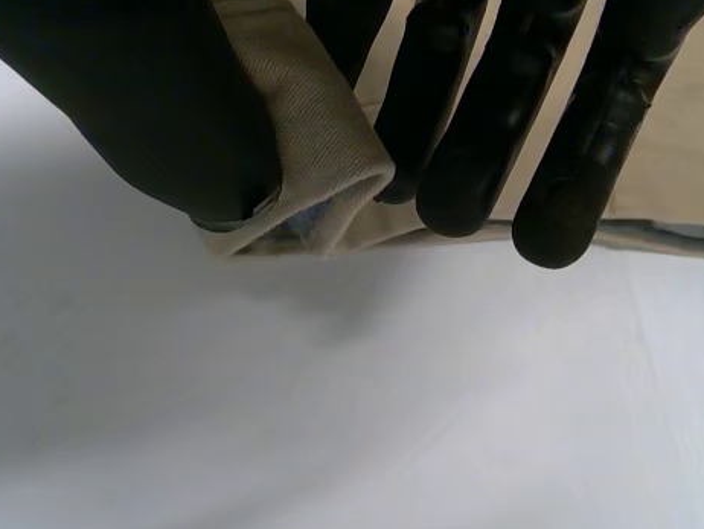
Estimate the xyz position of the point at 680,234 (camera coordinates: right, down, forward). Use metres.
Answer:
(0.161, -0.015, 0.288)

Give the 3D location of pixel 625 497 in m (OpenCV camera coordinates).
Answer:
(0.112, 0.096, 0.244)

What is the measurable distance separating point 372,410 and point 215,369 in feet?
0.176

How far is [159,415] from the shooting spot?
0.552 feet

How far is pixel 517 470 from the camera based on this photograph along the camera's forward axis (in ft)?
0.725

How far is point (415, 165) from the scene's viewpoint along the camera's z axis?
0.132m

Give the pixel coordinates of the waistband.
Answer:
(320, 156)

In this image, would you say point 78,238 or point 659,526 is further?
point 659,526

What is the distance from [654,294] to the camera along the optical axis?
0.274m

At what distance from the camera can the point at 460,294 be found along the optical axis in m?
0.223

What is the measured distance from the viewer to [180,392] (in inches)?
6.76

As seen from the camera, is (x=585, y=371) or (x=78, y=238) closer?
(x=78, y=238)

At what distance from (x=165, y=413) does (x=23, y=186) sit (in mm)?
72

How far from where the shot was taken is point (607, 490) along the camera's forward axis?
240 mm

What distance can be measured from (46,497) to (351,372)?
9.1 centimetres

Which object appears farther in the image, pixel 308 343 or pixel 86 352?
pixel 308 343

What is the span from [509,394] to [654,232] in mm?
118

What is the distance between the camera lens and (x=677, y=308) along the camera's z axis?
0.281 m
